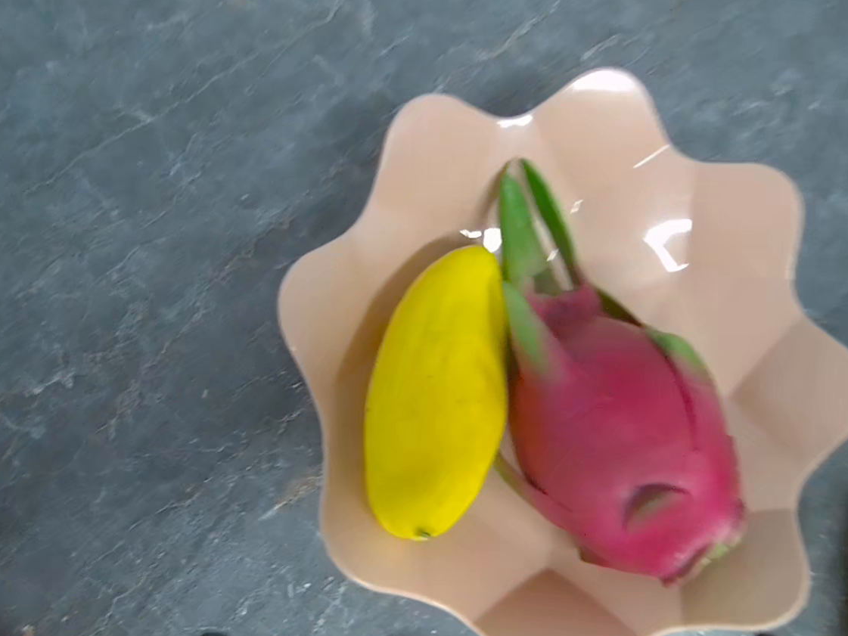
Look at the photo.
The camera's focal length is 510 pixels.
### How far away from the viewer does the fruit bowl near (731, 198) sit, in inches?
10.1 in.

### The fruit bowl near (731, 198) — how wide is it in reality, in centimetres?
23.6 cm.

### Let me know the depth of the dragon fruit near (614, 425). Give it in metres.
0.183 m.

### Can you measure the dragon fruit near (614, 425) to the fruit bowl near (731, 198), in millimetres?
147 mm.

